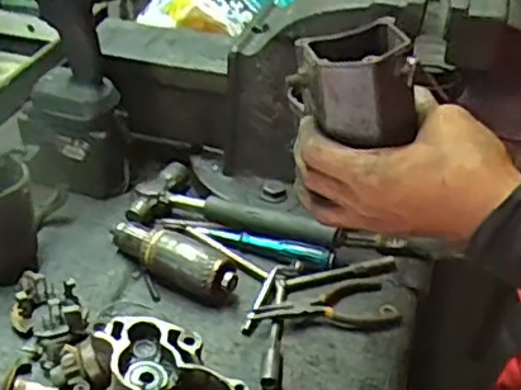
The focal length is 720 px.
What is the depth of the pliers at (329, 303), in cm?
70.8
